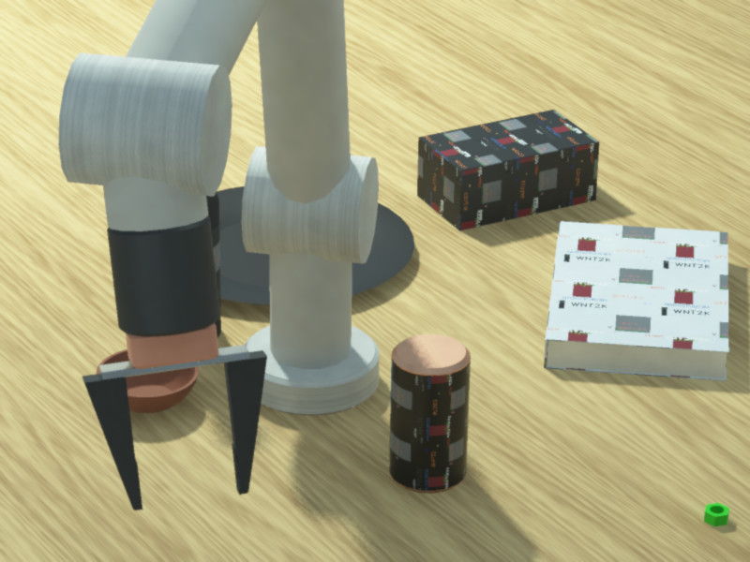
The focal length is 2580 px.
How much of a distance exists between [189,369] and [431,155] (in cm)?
44.6

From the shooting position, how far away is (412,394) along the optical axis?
2.136 m

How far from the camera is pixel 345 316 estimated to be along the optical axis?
2291 millimetres

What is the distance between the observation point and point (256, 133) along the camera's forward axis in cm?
282.3

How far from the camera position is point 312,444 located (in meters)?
2.249

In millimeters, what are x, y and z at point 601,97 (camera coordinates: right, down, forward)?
(257, -208, 2922)

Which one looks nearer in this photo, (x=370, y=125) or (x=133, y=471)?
(x=133, y=471)

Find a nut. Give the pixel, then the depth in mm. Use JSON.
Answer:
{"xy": [716, 514], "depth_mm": 2140}

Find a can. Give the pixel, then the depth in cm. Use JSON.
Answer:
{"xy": [429, 413], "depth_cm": 214.0}

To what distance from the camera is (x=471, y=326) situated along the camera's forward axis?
8.011 feet

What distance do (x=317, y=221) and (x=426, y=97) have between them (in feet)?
2.384

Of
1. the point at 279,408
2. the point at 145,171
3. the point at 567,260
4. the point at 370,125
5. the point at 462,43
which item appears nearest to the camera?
the point at 145,171

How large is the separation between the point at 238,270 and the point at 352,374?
0.281 m

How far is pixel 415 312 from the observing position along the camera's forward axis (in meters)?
2.465

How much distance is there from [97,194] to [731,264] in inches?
25.95

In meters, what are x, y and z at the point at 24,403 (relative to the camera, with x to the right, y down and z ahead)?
(-0.313, 0.109, 2.304)

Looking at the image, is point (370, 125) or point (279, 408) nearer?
point (279, 408)

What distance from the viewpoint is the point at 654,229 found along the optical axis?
8.397 ft

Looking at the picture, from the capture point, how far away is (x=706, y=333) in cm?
237.2
